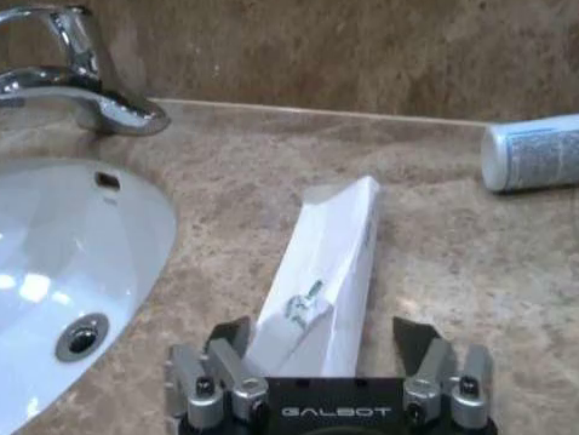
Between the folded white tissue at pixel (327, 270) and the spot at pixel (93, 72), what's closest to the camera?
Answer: folded white tissue at pixel (327, 270)
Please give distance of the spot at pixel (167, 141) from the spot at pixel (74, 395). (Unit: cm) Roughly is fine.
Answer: 27
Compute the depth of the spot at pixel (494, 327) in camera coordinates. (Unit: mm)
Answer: 213
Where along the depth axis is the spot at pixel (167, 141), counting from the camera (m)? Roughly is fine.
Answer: 0.46
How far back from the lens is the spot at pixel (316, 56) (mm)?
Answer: 426
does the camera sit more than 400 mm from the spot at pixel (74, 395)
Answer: nope
